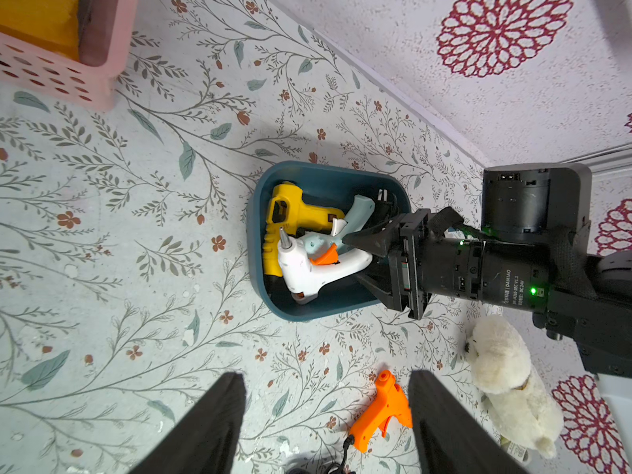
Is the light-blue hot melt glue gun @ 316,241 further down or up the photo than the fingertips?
The light-blue hot melt glue gun @ 316,241 is further up in the photo.
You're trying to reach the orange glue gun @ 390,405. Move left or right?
The answer is right.
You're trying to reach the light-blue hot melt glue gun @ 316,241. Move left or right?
The answer is left.
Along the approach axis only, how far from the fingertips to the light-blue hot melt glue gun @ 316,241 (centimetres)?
Still 20.6 centimetres.
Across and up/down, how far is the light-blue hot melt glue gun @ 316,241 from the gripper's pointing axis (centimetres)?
Go 1.9 centimetres to the left and 5.5 centimetres down.
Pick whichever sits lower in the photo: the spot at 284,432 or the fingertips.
The spot at 284,432 is lower in the photo.
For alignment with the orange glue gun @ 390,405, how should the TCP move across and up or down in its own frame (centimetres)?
To center the orange glue gun @ 390,405 on the tool axis, the gripper moves 8.7 centimetres to the right and 31.2 centimetres down.
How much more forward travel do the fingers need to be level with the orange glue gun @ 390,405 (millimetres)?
188 millimetres more.
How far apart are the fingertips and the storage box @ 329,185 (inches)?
Around 10.9 inches, I'd say.
